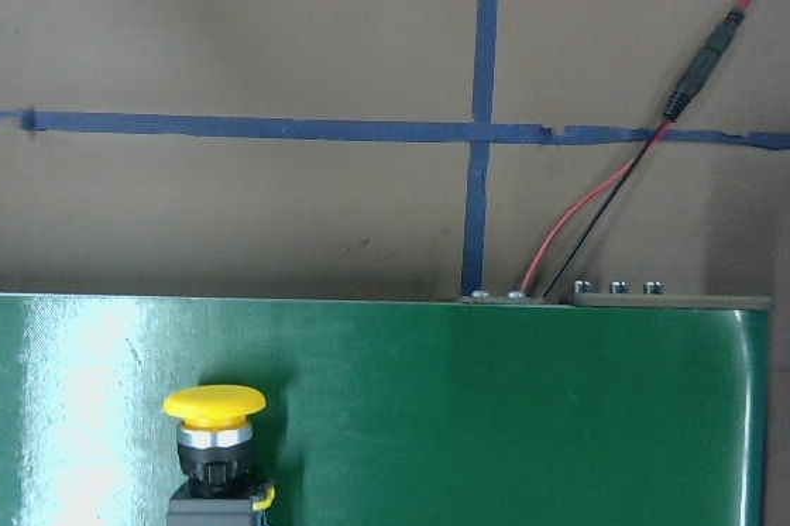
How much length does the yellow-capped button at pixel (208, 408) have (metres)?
0.038m.
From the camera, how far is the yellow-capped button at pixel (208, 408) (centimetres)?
25.2cm.
